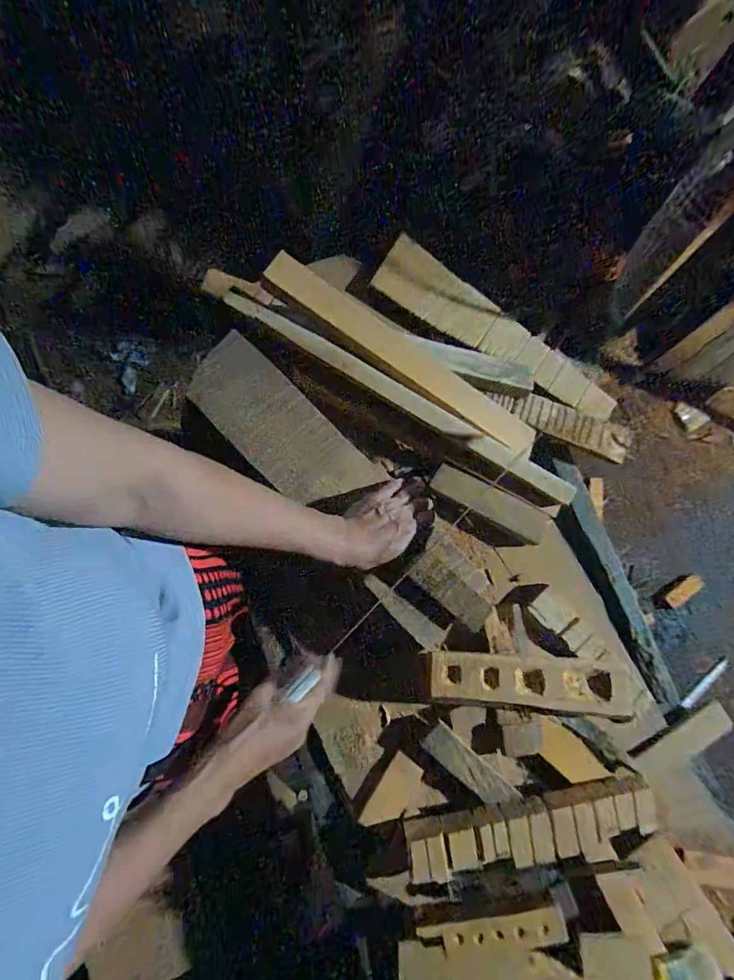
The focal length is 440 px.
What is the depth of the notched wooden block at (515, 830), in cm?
52.4
